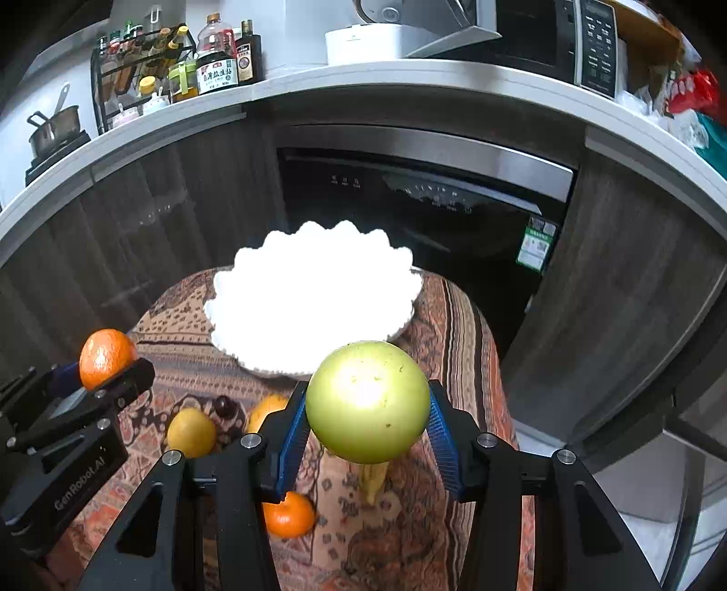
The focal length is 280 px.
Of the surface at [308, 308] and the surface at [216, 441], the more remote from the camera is the surface at [308, 308].
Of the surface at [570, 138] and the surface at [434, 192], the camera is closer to the surface at [570, 138].
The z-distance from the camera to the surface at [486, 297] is 49.0 centimeters.
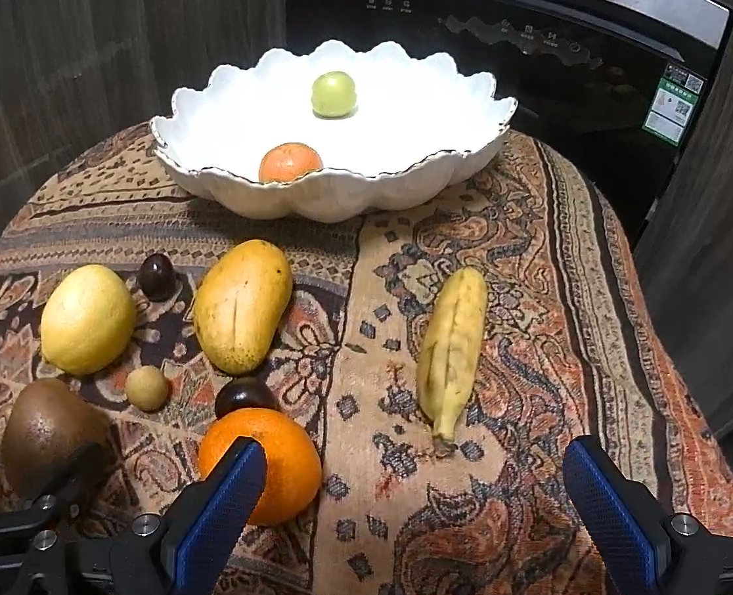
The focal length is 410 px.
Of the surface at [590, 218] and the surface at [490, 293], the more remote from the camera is the surface at [590, 218].
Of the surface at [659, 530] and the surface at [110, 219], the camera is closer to the surface at [659, 530].
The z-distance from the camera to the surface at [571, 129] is 39.9 centimeters.
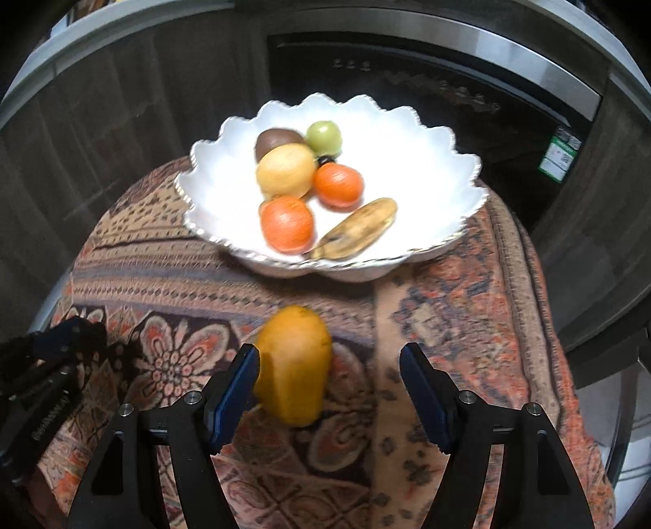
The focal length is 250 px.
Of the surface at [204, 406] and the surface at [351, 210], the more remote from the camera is the surface at [351, 210].
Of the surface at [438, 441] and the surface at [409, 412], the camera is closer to the surface at [438, 441].
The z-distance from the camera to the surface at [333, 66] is 32.6 centimeters.
